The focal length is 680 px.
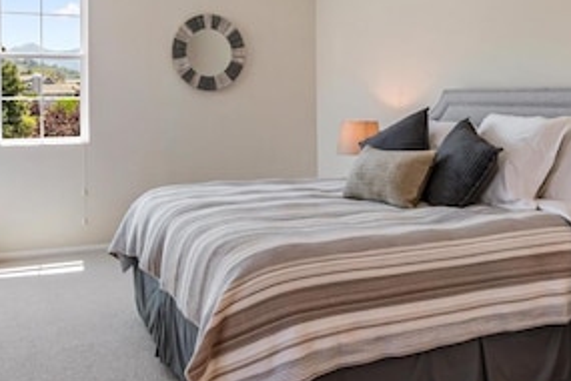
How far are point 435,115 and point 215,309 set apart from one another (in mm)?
2555

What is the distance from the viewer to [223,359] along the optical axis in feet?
7.49

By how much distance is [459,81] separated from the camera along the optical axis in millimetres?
4320

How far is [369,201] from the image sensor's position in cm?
346

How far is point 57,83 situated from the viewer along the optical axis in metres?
5.39

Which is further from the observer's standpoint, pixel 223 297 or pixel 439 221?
pixel 439 221

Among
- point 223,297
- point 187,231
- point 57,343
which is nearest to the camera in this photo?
point 223,297

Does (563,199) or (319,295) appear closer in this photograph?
(319,295)

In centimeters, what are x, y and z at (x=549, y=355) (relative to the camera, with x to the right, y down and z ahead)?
(108, 66, 288)

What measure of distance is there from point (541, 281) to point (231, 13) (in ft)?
12.6

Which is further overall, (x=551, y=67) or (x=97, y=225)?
(x=97, y=225)

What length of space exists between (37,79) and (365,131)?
2636mm

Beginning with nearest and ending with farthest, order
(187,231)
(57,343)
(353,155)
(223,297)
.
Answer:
(223,297) < (187,231) < (57,343) < (353,155)

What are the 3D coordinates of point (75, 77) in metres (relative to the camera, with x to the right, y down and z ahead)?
(-1.72, -0.93, 5.44)

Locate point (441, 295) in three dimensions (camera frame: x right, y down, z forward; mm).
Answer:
(584, 382, 2600)

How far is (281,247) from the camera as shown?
2.41m

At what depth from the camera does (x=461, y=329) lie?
103 inches

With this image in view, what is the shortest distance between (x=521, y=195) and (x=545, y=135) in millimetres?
337

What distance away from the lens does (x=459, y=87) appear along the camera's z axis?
4.32 meters

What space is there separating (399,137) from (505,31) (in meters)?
0.93

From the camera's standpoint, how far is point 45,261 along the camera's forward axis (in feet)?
17.2

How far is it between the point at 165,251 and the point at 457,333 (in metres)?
1.27

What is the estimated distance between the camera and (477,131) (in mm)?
3696
